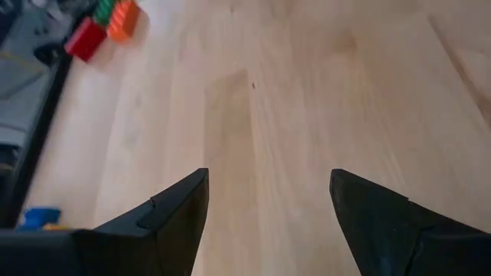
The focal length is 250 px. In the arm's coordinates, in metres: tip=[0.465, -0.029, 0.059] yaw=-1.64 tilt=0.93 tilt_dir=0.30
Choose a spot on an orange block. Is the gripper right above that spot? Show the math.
Orange block: at (123, 20)
Going straight down, the gripper lands at: (306, 212)
Error right in the image ~ -0.232 m
Error up in the image ~ 0.298 m
Image right, in the arm's axes = (cos(yaw), sin(yaw)) = (cos(-1.64), sin(-1.64)) = (-0.069, -0.998)
Image up, in the arm's axes = (-sin(yaw), cos(yaw)) = (0.998, -0.069)
Move = error right * image right + error up * image up = -0.232 * (-0.069, -0.998) + 0.298 * (0.998, -0.069) = (0.313, 0.211) m
Goal = tip + move = (0.465, -0.029) + (0.313, 0.211) = (0.778, 0.182) m
Distance to move = sqrt(0.313**2 + 0.211**2) = 0.377 m
Lined up (within 0.02 m)? 0.377 >= 0.02, so no
